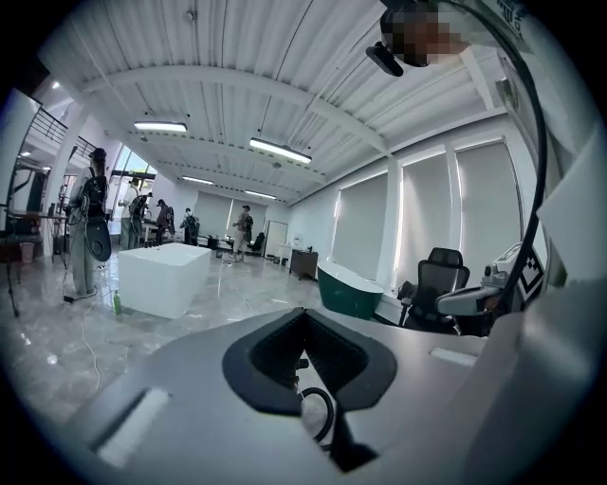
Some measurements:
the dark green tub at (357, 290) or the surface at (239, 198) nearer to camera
Looks like the dark green tub at (357, 290).
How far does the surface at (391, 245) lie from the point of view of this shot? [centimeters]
It's 201 centimetres away.
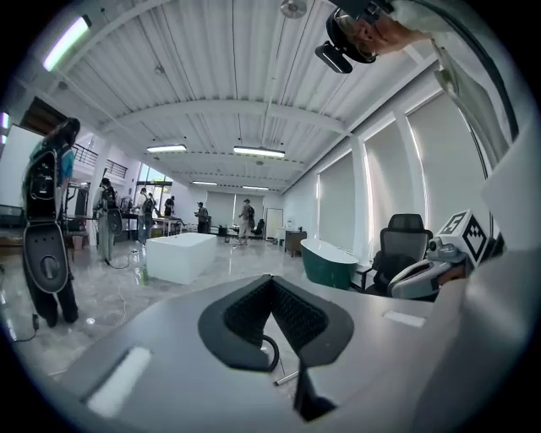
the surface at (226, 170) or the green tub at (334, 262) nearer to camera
Looks like the green tub at (334, 262).
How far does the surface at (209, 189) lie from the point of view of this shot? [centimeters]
It's 456 centimetres away.
